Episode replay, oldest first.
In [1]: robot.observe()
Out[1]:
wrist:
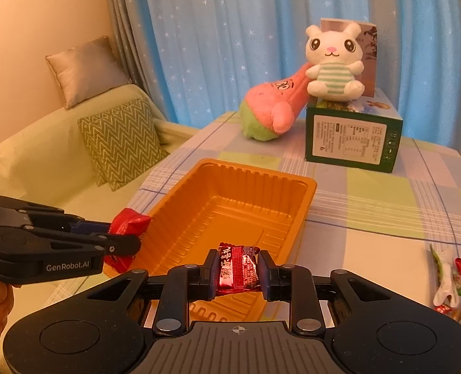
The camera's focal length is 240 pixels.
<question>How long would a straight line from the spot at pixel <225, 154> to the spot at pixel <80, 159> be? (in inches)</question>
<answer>37.9 inches.</answer>
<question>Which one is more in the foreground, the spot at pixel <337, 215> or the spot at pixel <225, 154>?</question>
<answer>The spot at pixel <337, 215>.</answer>
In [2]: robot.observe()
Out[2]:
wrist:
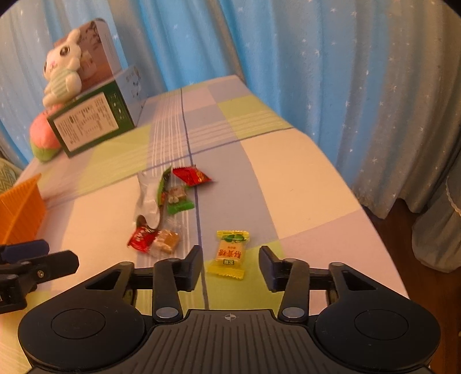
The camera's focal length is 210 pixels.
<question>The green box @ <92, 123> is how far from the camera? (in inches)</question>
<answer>15.6 inches.</answer>
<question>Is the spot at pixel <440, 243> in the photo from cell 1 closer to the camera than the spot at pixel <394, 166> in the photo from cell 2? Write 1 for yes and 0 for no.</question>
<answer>1</answer>
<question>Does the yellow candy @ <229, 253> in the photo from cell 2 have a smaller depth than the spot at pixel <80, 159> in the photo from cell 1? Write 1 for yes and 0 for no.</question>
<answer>1</answer>
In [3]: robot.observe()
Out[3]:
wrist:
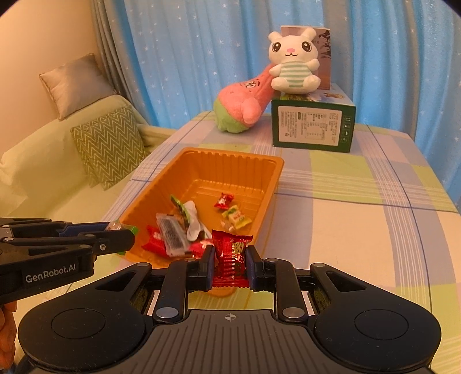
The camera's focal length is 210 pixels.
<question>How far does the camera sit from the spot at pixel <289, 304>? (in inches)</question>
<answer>2.4 inches.</answer>
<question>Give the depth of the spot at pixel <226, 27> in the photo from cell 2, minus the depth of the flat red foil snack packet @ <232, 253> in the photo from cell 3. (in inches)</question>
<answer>12.9 inches.</answer>
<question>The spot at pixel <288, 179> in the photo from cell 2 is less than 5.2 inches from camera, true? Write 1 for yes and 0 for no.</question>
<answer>0</answer>
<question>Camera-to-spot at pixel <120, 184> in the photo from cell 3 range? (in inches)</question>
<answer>43.6 inches.</answer>
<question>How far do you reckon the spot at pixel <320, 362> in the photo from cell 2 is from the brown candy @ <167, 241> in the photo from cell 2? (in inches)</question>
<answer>7.5 inches.</answer>
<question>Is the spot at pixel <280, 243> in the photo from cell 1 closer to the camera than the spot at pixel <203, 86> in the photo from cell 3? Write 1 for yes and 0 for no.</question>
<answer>1</answer>
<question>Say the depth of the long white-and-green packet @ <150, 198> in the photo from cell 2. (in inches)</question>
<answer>9.4 inches.</answer>
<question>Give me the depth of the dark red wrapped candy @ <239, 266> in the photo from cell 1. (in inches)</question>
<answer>5.2 inches.</answer>
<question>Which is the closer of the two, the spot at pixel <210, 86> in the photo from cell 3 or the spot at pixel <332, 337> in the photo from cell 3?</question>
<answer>The spot at pixel <332, 337> in the photo from cell 3.</answer>
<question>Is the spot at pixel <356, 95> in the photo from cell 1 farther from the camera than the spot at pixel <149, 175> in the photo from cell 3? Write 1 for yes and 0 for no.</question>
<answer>0</answer>
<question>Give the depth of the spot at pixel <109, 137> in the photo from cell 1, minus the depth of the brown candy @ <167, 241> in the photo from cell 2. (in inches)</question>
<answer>34.2 inches.</answer>
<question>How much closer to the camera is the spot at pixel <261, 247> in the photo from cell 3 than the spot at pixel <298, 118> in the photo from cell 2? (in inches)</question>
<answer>16.0 inches.</answer>
